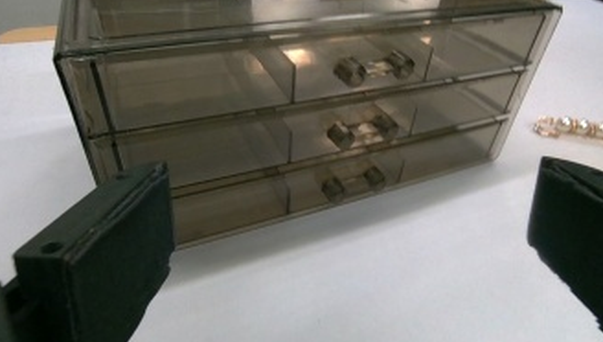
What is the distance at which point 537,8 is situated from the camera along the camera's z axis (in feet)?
0.64

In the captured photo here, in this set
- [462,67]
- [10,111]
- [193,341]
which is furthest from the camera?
[10,111]

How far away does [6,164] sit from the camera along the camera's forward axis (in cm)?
23.9

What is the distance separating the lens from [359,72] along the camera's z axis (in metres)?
0.16

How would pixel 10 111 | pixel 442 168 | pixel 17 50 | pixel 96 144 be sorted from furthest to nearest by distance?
1. pixel 17 50
2. pixel 10 111
3. pixel 442 168
4. pixel 96 144

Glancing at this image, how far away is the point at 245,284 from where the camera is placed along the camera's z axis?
0.19 metres

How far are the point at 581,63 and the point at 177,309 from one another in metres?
0.45

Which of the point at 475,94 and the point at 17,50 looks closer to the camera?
the point at 475,94

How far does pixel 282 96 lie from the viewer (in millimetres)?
160

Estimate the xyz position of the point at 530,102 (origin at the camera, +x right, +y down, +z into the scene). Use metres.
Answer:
(0.197, -0.060, 0.336)

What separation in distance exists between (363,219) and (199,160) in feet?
0.32

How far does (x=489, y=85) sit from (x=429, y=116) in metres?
0.04

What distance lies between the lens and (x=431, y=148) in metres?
0.23

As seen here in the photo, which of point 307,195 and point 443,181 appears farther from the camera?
point 443,181

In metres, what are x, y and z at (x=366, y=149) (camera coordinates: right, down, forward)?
(0.034, -0.011, 0.206)

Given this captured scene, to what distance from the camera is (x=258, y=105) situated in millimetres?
158

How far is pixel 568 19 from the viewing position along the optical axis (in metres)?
0.52

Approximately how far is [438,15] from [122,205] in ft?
0.51

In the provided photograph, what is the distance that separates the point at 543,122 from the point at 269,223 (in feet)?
0.78

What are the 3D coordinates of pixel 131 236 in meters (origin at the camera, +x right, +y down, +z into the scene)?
(-0.031, 0.012, 0.073)

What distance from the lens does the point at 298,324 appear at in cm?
17.4

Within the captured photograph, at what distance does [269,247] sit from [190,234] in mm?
39

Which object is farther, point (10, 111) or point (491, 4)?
point (10, 111)
